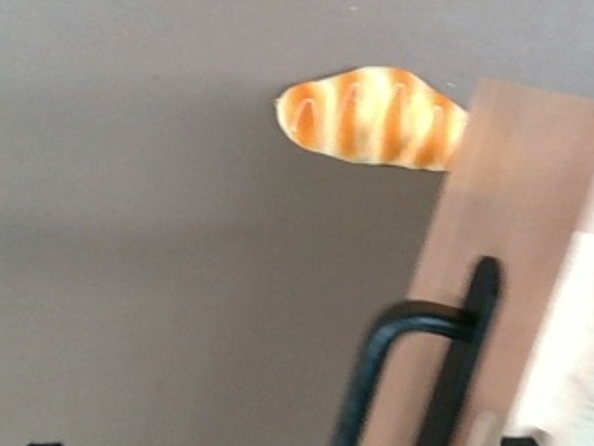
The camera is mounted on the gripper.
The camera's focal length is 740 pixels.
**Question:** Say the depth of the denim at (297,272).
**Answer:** This photo doesn't show any denim.

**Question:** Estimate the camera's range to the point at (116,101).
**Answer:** Around 48.0 centimetres

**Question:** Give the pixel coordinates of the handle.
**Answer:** (353,424)

